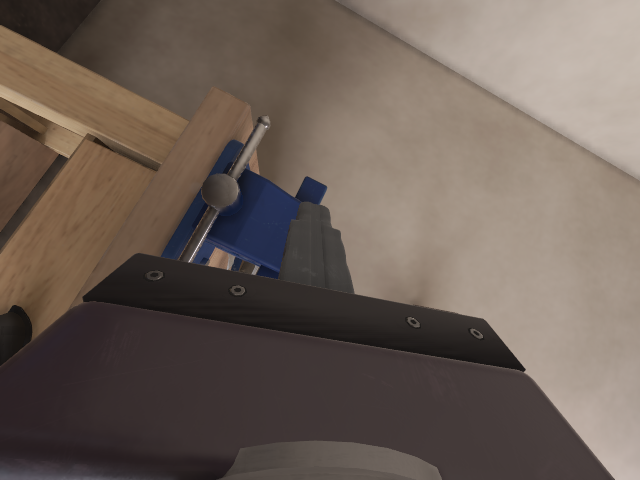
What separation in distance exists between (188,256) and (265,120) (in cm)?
13.2

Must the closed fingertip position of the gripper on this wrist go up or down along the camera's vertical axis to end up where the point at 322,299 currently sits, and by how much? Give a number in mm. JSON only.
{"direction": "down", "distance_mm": 32}

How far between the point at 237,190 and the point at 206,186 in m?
0.023

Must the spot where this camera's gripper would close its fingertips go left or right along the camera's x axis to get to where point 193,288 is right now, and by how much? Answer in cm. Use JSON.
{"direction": "left", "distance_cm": 2.5}

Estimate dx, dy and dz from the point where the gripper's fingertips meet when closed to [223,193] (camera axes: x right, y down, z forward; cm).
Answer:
(-7.0, -2.2, 1.7)

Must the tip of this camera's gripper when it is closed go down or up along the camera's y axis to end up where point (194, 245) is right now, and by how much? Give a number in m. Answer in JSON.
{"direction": "down", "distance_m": 0.020}

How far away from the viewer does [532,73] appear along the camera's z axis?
1.041m

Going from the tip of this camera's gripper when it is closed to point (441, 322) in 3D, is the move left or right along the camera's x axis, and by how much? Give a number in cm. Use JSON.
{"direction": "right", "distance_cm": 4.3}

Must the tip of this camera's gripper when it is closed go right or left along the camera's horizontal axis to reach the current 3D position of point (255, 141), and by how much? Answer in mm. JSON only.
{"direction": "left", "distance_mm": 50}

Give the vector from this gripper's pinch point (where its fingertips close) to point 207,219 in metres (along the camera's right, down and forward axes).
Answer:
(-0.084, -0.001, 0.019)

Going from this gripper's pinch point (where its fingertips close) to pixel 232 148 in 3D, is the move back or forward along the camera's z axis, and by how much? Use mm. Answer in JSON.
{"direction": "forward", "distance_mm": 104}

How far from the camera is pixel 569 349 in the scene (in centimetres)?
105.6

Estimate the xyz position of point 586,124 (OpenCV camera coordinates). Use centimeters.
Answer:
(118.7, -51.4, 113.3)

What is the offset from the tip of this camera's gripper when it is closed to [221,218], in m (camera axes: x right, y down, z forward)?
(-0.082, -0.004, 0.044)

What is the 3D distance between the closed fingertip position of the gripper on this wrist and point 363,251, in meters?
0.794

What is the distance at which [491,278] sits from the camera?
3.409 feet

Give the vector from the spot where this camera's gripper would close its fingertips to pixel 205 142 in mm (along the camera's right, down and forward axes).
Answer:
(-124, -95, 104)

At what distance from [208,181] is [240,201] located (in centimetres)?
2.9

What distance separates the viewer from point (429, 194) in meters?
1.044

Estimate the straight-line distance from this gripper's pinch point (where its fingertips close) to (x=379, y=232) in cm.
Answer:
83.0
